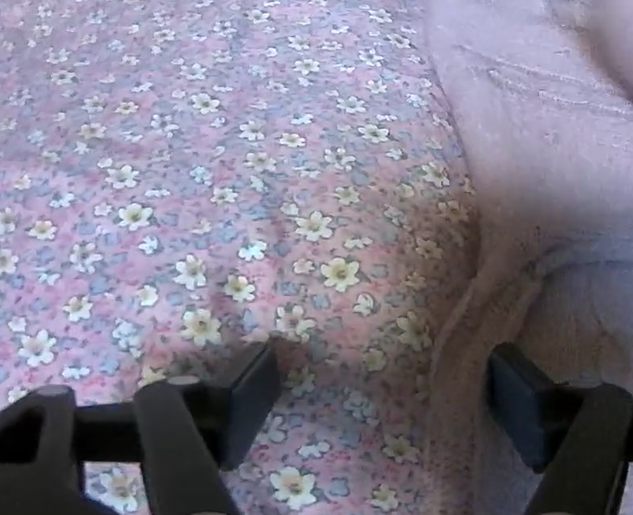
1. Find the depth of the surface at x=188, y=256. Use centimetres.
18.0 centimetres, roughly.
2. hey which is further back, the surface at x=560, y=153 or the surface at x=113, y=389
The more distant is the surface at x=560, y=153.
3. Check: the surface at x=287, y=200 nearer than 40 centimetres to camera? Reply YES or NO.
YES
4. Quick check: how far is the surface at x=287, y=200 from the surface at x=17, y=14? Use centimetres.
Around 19.3 centimetres.
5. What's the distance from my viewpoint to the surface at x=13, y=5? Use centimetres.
I'd estimate 26.8 centimetres.
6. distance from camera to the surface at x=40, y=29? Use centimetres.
Roughly 25.4 centimetres from the viewpoint.
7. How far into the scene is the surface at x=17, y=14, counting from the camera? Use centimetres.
Somewhere near 26.3 centimetres.
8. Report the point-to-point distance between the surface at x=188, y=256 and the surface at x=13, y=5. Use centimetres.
20.1 centimetres
